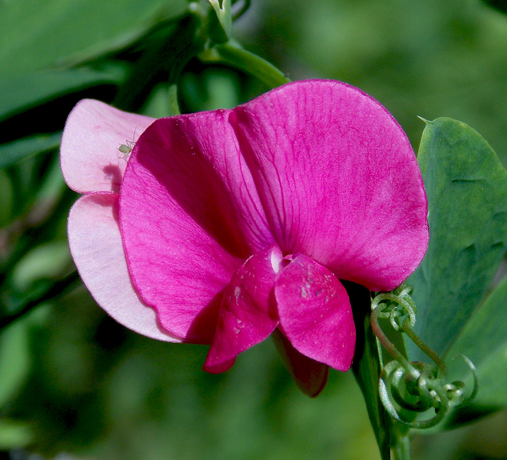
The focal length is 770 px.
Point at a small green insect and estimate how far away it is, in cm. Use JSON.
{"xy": [127, 147], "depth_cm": 6.6}
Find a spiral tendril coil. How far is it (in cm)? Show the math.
Location: (413, 376)
Endpoints: (382, 292), (436, 423)
Size in the image = sqrt((436 - 382)^2 + (423 - 292)^2) = 142 px
Physical size: about 1.2 cm
Distance from the camera = focal length * physical size / size in the image = 770 * 1.2 / 142 = 6.5 cm
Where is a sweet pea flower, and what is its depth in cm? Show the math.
Location: (246, 219)
Endpoints: (68, 222), (426, 219)
Size in the image = sqrt((426 - 68)^2 + (222 - 219)^2) = 358 px
Physical size: about 2.9 cm
Distance from the camera = focal length * physical size / size in the image = 770 * 2.9 / 358 = 6.2 cm
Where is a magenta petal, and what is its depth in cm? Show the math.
Location: (189, 218)
Endpoints: (187, 340), (191, 115)
Size in the image = sqrt((191 - 187)^2 + (340 - 115)^2) = 225 px
Physical size: about 1.8 cm
Distance from the camera = focal length * physical size / size in the image = 770 * 1.8 / 225 = 6.2 cm
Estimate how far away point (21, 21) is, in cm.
8.4
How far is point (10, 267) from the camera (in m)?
0.105
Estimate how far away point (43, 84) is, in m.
0.081
